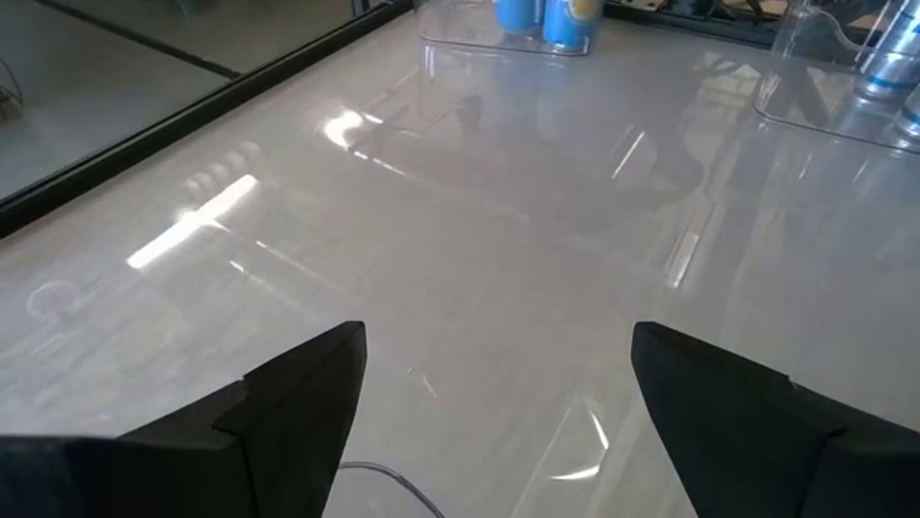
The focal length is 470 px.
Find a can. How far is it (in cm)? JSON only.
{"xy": [569, 23], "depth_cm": 57.1}
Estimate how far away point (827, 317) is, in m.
0.316
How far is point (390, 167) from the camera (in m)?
0.441
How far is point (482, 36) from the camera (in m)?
0.627
